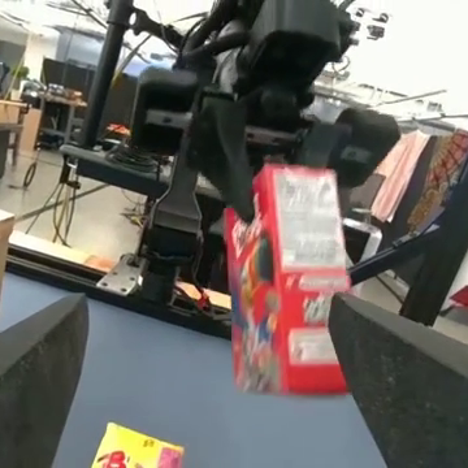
Prompt: In this image, is the red box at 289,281 less than 4.7 centimetres from the tips of the fingers? Answer yes or no.
Response: No.

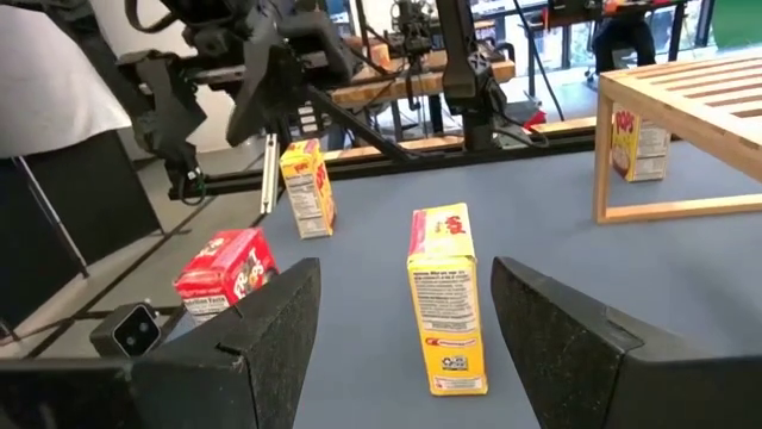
Prompt: In this image, is the mid-table yellow box at 447,298 less than 30 centimetres from the tips of the fingers? Answer yes or no.
Response: Yes.

